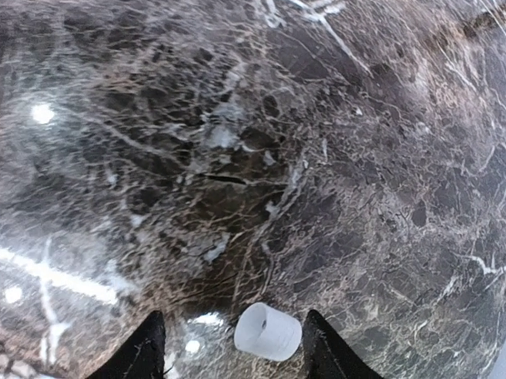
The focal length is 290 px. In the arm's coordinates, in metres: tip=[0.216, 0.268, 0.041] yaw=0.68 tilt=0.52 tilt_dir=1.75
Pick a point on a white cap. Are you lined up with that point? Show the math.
White cap: pixel (268, 333)
Where the gripper would land: (215, 292)
Error right in the image: about 0.017 m
Error up in the image: about -0.012 m
Image right, in the arm's axes = (cos(yaw), sin(yaw)) = (cos(0.68), sin(0.68)) = (0.778, 0.629)
Image up, in the arm's axes = (-sin(yaw), cos(yaw)) = (-0.629, 0.778)
Move = error right * image right + error up * image up = 0.017 * (0.778, 0.629) + (-0.012) * (-0.629, 0.778) = (0.021, 0.001) m
Goal = tip + move = (0.216, 0.268) + (0.021, 0.001) = (0.237, 0.269) m
Length of the move = sqrt(0.021^2 + 0.001^2) = 0.021 m
Lined up (within 0.02 m)? 0.021 >= 0.02, so no
